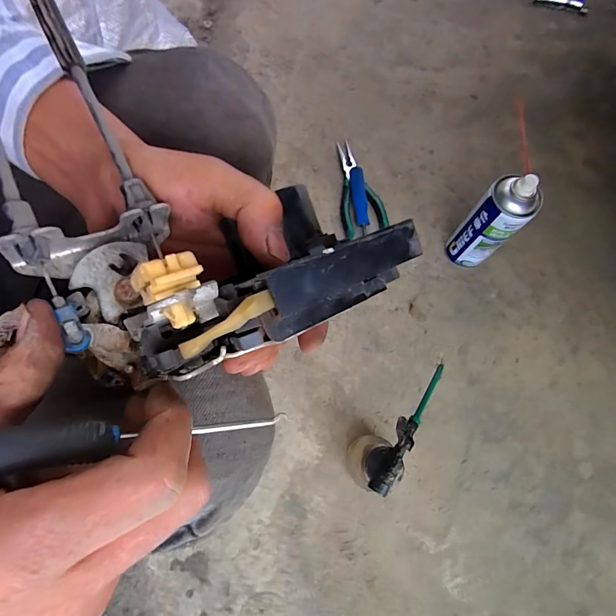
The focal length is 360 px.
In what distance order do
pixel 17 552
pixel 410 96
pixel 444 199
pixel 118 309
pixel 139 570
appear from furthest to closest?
pixel 410 96, pixel 444 199, pixel 139 570, pixel 118 309, pixel 17 552

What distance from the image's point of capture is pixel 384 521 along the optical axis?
488 millimetres

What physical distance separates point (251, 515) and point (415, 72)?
0.833 m

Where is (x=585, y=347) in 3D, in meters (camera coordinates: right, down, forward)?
(0.415, 0.059, 0.545)

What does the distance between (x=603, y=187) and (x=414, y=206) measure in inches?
13.10

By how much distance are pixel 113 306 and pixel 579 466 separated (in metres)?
0.623

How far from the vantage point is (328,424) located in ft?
1.718

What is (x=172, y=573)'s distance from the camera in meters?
0.474

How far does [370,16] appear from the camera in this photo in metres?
0.755

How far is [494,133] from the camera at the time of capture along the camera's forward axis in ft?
2.232

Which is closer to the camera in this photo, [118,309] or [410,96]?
[118,309]

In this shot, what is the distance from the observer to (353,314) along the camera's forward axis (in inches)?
21.90

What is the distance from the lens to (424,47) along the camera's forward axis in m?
0.737

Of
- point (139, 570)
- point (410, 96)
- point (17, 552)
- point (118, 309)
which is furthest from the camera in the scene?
point (410, 96)

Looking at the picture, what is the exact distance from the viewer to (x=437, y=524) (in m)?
0.487

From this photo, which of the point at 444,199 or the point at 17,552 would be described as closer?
the point at 17,552

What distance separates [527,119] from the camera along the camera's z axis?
68.4cm

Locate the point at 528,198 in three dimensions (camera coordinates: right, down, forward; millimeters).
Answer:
(266, -132, 439)

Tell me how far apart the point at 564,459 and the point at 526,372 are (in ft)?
0.416

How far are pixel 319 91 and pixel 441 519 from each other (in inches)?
29.32

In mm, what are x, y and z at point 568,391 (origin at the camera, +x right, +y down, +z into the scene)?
(383, 122, 534)

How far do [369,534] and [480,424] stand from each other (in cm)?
21.9

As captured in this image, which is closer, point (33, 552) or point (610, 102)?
point (33, 552)
